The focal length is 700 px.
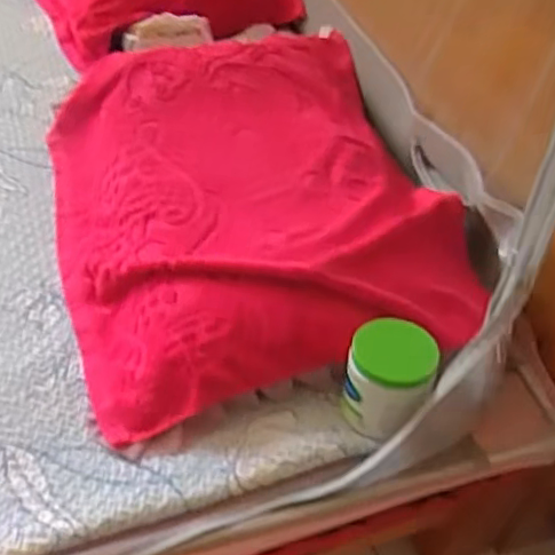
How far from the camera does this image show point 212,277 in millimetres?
816

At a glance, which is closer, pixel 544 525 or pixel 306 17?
pixel 544 525

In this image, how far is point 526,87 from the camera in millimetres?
749

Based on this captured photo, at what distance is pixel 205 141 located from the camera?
102.8 cm

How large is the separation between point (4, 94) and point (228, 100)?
0.446 metres

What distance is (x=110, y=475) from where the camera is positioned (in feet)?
2.403

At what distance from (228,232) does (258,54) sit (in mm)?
374

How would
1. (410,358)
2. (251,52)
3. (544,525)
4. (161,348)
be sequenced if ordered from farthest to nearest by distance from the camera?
(251,52) > (544,525) > (161,348) > (410,358)

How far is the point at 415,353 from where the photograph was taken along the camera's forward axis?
28.54 inches

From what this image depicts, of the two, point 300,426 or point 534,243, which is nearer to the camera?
point 534,243

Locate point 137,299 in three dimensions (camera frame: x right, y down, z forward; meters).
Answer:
(-0.174, 0.027, 0.856)

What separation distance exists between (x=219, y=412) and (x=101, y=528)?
0.173m

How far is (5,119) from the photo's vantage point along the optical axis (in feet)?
3.823

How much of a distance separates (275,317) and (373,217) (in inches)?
8.10

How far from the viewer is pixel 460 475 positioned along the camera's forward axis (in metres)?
0.775

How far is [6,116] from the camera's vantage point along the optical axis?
1168 millimetres

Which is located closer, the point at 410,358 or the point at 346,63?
the point at 410,358

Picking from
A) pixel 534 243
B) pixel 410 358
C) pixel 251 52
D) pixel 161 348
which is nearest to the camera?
pixel 534 243

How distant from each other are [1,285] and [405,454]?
572 mm

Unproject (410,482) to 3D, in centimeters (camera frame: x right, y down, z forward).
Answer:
(14.3, 22.3, 76.0)

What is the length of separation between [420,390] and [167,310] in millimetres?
305

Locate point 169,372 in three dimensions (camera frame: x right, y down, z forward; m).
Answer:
(-0.121, 0.106, 0.767)

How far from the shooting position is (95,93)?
1142mm
